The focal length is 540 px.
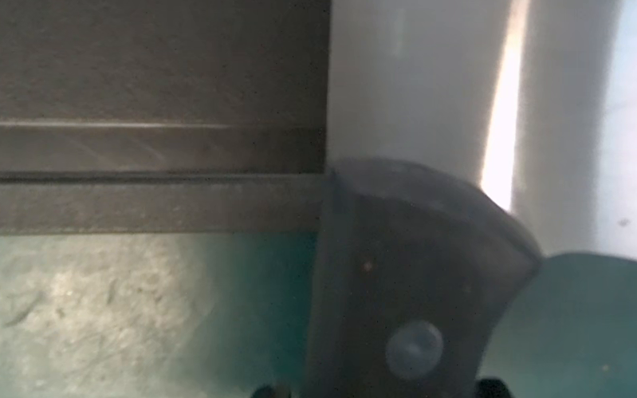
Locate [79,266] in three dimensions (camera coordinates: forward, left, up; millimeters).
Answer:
(114, 48, -12)

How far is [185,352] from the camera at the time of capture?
0.392 feet

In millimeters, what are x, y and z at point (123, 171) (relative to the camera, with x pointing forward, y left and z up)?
(108, 38, 6)

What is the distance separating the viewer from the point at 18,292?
0.374ft

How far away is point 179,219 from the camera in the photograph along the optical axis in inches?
4.40

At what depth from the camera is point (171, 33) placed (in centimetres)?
10.2

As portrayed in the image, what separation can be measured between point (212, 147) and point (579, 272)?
8.6cm

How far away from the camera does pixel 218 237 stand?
0.374 feet

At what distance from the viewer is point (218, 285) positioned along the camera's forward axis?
0.116 metres

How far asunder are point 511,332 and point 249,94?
0.077 m

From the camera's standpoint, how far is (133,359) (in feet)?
0.391

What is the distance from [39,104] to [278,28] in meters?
0.047

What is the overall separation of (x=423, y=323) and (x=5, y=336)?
0.086 meters

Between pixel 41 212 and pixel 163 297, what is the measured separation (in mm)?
28

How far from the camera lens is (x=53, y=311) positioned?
0.115 meters

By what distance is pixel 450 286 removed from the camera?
81mm

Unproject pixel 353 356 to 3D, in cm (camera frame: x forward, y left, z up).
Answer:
(8.1, -0.5, -2.1)
